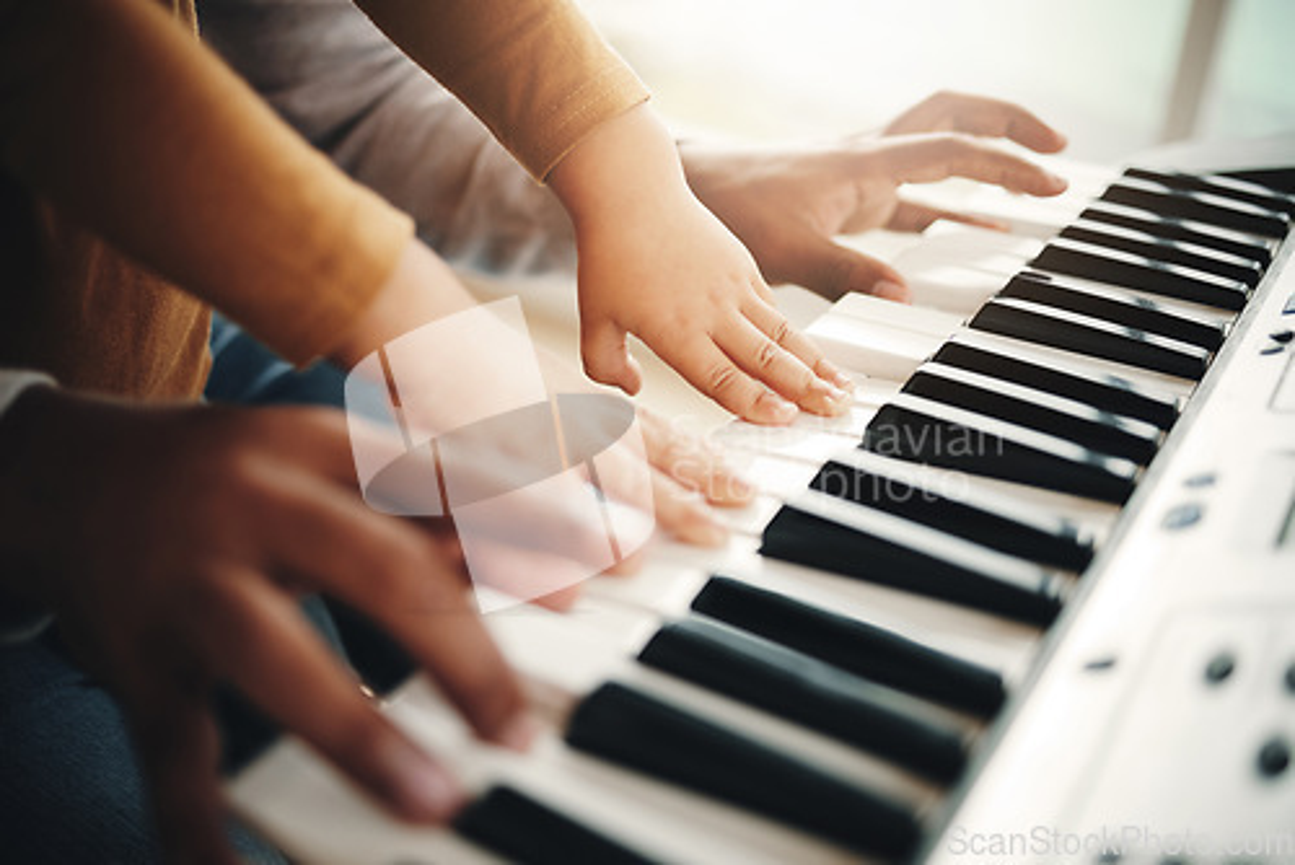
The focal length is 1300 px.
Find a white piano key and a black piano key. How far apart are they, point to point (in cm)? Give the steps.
White piano key: at (824, 594), depth: about 34.5 cm
Black piano key: at (806, 695), depth: about 31.6 cm
Offset in the image plane: about 2.3 cm
Depth offset = 34.5 - 31.6 = 2.9 cm
Total distance = sqrt(offset in the image plane^2 + depth offset^2) = sqrt(2.3^2 + 2.9^2) = 3.7 cm
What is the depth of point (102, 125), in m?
0.298
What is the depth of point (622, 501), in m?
0.351
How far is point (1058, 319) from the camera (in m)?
0.467
